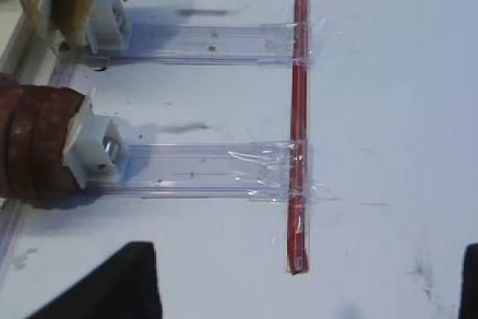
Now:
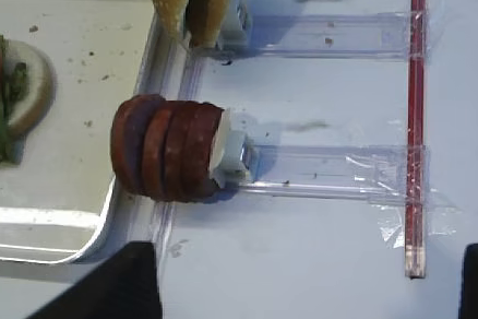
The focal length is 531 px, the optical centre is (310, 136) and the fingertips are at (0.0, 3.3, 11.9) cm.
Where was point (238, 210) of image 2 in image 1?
[101, 214]
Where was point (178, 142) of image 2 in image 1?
[28, 121]
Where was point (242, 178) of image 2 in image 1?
[108, 177]
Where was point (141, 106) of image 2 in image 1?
out of view
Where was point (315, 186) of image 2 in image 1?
[192, 184]
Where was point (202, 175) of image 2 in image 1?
[54, 159]
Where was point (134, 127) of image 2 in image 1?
out of view
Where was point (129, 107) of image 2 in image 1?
out of view
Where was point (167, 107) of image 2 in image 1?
[19, 87]
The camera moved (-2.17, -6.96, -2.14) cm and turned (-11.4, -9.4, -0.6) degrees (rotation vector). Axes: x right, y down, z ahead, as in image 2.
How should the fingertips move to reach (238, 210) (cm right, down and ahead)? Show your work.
Same point in image 1: (101, 214)
Lens distortion: small
Without the rotation = (101, 214) rotated by (11.4, 9.4, 0.6) degrees = (198, 105)
Shift in y = 105 - 210 = -105 px
Pixels from centre = 105 - 136 = -31 px
Depth = (focal length * move down - pixels from centre * move ahead) / shift = (531 * (-6.96) - (-31) * (-2.14)) / (-105) = (-3695.76 - 66.34) / (-105) = -3762.1 / (-105) = 35.8 cm
Right of the camera = (x - centre x) * depth / focal length = (238 - 310) * 35.8 / 531 = -4.9 cm
Down from the camera = (y - centre y) * depth / focal length = (210 - 136) * 35.8 / 531 = 5.0 cm
From the fingertips = (right, down, depth) - fingertips = (-4.9, 5.0, 35.8) - (0.0, 3.3, 11.9) = (-4.9, 1.7, 23.9) cm
Between the fingers? no
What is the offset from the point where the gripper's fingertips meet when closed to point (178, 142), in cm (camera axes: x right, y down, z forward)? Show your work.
Same point in image 1: (28, 121)
Lens distortion: small
Without the rotation = (28, 121) rotated by (11.4, 9.4, 0.6) degrees = (127, 15)
Shift in y = 15 - 142 = -127 px
Pixels from centre = 15 - 136 = -121 px
Depth = (focal length * move down - pixels from centre * move ahead) / shift = (531 * (-6.96) - (-121) * (-2.14)) / (-127) = (-3695.76 - 258.94) / (-127) = -3954.7 / (-127) = 31.1 cm
Right of the camera = (x - centre x) * depth / focal length = (178 - 310) * 31.1 / 531 = -7.7 cm
Down from the camera = (y - centre y) * depth / focal length = (142 - 136) * 31.1 / 531 = 0.4 cm
From the fingertips = (right, down, depth) - fingertips = (-7.7, 0.4, 31.1) - (0.0, 3.3, 11.9) = (-7.7, -2.9, 19.2) cm
Between the fingers? no
